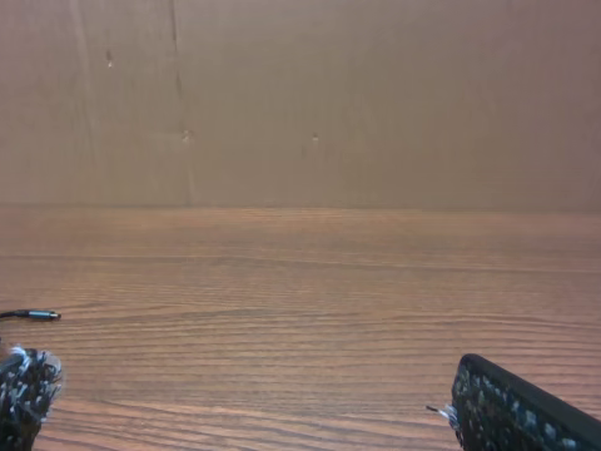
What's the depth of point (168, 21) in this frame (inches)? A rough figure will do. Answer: 21
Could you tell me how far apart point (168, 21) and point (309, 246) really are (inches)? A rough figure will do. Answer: 14
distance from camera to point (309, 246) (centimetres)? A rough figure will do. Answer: 53
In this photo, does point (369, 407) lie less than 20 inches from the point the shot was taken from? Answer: Yes.
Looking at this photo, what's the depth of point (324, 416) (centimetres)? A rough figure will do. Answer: 30
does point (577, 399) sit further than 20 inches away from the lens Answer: No.
